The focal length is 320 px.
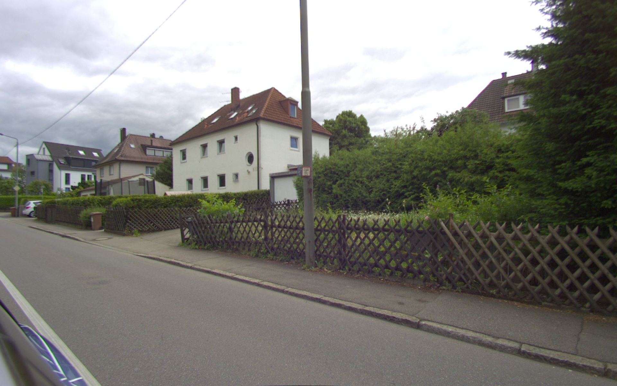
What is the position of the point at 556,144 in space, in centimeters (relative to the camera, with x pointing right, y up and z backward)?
(384, 69, -487)

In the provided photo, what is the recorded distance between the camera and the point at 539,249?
420cm

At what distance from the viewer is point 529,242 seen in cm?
489

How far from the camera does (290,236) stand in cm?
727

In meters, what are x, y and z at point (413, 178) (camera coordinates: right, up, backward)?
(3.30, 0.40, -9.61)

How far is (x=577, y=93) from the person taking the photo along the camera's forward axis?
391 centimetres

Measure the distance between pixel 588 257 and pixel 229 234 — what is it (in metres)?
7.46

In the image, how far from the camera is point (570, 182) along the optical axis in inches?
161

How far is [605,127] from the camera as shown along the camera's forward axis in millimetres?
4206

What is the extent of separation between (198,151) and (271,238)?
23477mm

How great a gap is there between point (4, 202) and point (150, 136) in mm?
24989

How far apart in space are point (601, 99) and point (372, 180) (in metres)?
6.82

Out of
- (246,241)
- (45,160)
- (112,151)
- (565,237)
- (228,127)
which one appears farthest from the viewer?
(45,160)

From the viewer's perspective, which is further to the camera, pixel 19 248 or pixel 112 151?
pixel 112 151

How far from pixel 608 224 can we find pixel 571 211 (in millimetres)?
489

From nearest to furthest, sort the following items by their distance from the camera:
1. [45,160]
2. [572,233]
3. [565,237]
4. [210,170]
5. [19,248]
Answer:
[565,237], [572,233], [19,248], [210,170], [45,160]

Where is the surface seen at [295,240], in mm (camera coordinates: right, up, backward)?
(-178, -1052, -7129)

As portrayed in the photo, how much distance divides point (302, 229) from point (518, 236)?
395 cm

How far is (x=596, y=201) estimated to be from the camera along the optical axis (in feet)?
13.6

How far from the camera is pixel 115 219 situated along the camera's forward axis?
14.6 metres

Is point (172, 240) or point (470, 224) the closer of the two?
point (470, 224)

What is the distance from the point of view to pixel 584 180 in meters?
4.02
